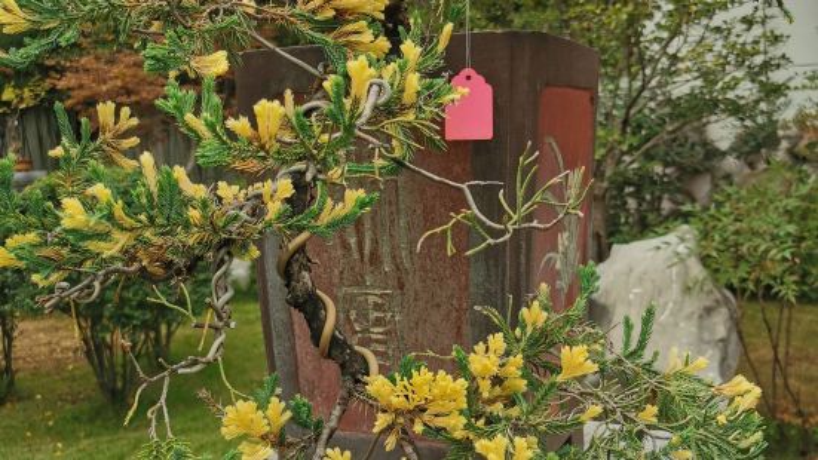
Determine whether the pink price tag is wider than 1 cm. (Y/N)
Y
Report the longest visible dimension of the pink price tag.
4.9 cm
